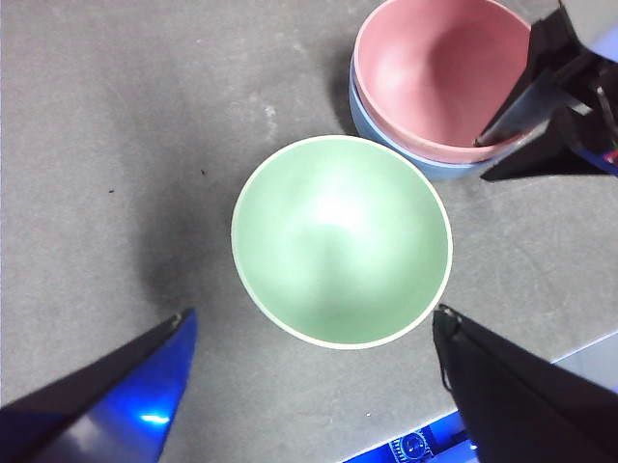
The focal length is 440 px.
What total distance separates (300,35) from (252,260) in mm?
258

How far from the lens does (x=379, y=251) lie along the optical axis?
1.145ft

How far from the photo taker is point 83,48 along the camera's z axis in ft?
1.324

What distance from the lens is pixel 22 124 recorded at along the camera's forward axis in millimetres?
372

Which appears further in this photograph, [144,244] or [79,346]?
[144,244]

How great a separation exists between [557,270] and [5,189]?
46.5 cm

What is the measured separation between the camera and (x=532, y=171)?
0.865 ft

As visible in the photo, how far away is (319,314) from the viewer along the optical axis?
315 millimetres

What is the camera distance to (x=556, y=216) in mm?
402

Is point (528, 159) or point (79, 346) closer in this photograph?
point (528, 159)

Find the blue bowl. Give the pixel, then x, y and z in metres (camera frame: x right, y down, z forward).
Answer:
(455, 172), at (0.107, -0.046, 0.337)

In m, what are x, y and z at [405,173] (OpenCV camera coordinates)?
(0.065, -0.043, 0.320)

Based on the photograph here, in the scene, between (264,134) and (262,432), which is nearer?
(262,432)

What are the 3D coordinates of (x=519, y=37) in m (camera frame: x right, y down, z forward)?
(0.159, -0.154, 0.347)

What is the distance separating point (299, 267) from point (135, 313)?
0.422 ft

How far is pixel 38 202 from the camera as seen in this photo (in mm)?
353

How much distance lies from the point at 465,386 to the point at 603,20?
0.181m

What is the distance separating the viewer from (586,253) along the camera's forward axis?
1.288 feet
